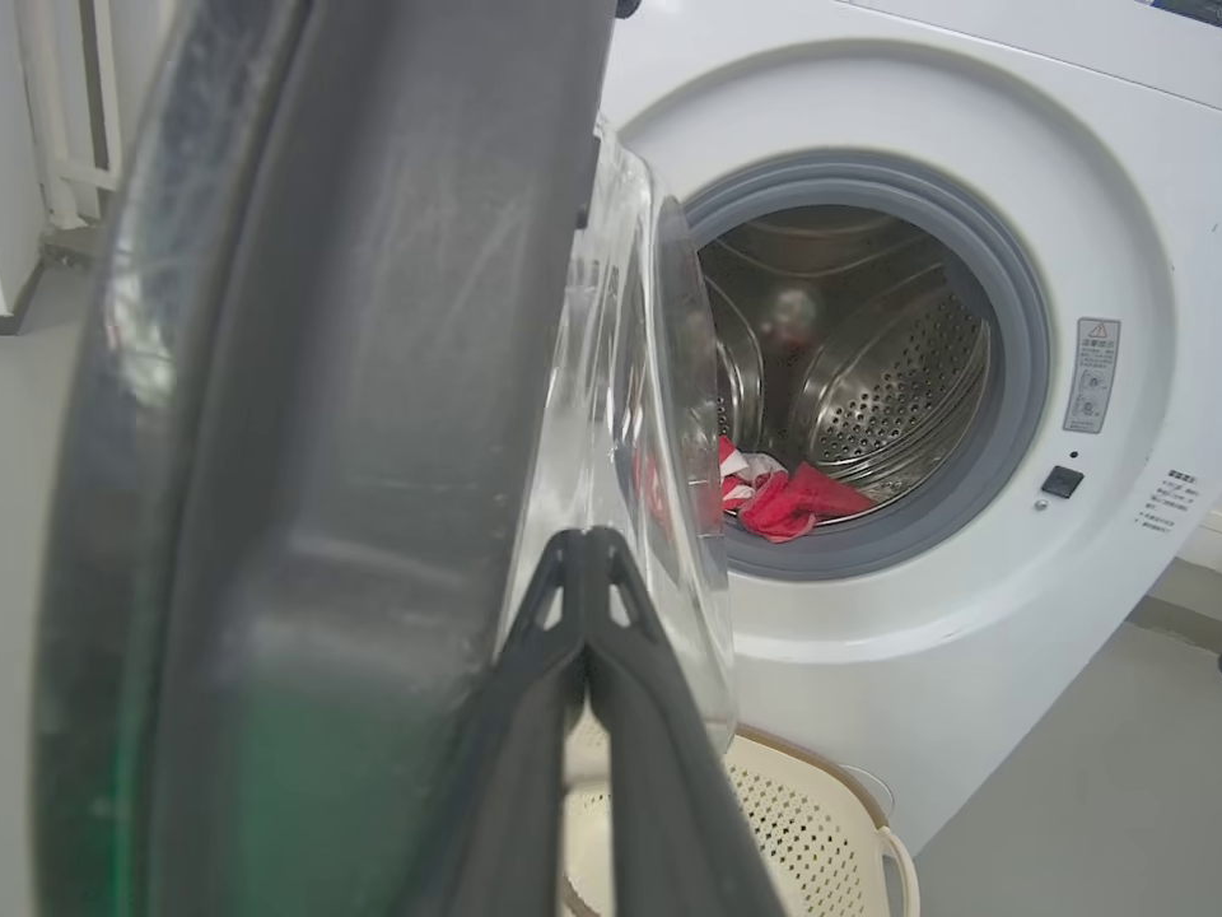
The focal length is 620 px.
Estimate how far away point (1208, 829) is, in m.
0.84
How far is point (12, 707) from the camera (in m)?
0.62
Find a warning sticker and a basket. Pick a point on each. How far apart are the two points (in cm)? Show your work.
Warning sticker: at (1096, 329), depth: about 42.0 cm
Basket: at (819, 823), depth: about 62.6 cm
Gap across the image: about 46.9 cm
Depth gap = 62.6 - 42.0 = 20.6 cm
Distance = sqrt(gap across the image^2 + depth gap^2) = sqrt(46.9^2 + 20.6^2) = 51.2 cm
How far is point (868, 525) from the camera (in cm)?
55.9
